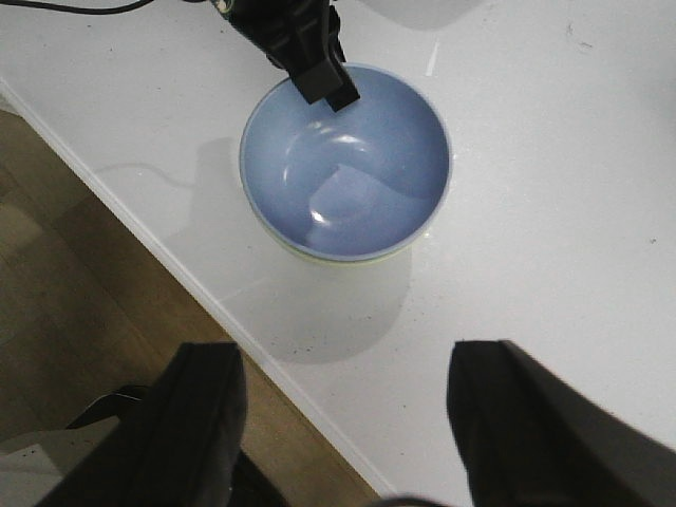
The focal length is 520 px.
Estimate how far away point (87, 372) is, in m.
1.196
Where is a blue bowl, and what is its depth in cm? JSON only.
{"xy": [345, 184], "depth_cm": 39.1}
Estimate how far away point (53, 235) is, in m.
1.325
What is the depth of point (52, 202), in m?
1.359
